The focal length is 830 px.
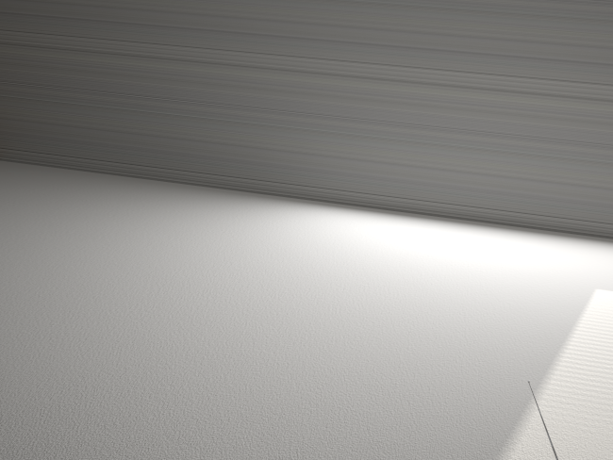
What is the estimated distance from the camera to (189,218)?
197 inches

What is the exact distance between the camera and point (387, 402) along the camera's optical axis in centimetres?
297

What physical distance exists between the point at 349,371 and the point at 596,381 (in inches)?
37.6

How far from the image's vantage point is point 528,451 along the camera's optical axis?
108 inches

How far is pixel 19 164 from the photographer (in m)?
6.03

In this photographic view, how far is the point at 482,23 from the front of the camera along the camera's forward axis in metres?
5.17

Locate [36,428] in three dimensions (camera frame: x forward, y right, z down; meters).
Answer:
(2.61, -0.83, 0.61)

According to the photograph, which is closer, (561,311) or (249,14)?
(561,311)

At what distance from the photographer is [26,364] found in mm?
3008

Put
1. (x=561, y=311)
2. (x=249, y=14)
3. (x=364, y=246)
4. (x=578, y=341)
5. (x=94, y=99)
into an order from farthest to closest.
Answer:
(x=94, y=99), (x=249, y=14), (x=364, y=246), (x=561, y=311), (x=578, y=341)

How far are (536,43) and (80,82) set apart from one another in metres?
3.11

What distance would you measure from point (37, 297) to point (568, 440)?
7.24 feet

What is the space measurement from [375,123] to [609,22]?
1550 mm

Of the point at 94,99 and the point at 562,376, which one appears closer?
the point at 562,376

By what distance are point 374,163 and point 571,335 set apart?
214 cm

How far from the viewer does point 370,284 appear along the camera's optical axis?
414 centimetres

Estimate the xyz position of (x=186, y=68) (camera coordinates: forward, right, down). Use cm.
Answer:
(563, -83, -111)

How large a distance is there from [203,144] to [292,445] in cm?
341

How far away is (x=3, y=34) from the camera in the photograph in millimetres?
5843

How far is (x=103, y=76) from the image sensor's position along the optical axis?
577 centimetres

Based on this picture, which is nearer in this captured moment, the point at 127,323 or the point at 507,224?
the point at 127,323

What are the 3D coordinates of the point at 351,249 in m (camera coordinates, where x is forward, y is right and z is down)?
(4.68, 0.25, 0.10)

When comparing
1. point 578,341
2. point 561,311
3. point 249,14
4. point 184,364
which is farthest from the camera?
point 249,14
